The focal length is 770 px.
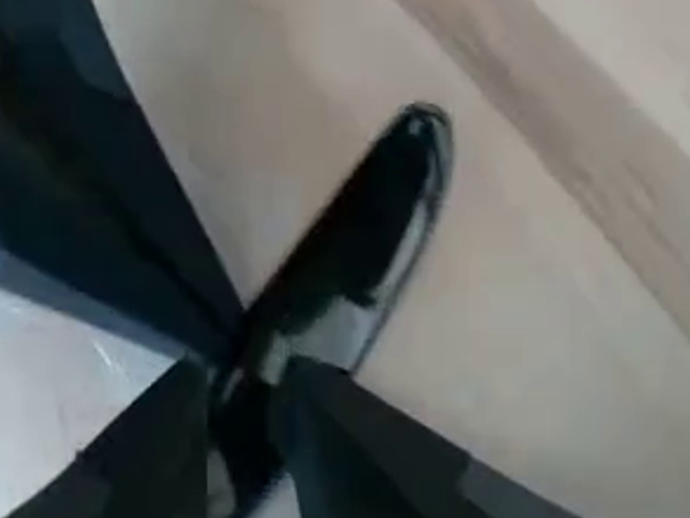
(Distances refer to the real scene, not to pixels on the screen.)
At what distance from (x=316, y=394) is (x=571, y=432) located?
0.036 metres

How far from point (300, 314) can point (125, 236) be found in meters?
0.032

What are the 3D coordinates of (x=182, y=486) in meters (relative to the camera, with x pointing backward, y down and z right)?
(-0.069, 0.021, -0.015)

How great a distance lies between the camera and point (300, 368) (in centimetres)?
9.9

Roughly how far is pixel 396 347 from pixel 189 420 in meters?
0.045

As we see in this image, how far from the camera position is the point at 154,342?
0.105 metres

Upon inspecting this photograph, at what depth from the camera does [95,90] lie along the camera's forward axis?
10.2 centimetres

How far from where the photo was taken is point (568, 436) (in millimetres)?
106

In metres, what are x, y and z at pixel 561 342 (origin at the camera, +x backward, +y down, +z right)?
(-0.110, 0.011, 0.028)

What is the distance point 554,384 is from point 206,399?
1.86 inches

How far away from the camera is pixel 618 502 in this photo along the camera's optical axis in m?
0.102

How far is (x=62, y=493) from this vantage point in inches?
2.43

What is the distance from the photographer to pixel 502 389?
0.110 meters

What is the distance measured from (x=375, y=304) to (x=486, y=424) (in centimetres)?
2.4

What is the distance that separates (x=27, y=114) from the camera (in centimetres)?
9.8

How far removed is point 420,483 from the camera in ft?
0.229

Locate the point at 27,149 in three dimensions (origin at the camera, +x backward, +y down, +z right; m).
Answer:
(-0.099, -0.015, -0.044)
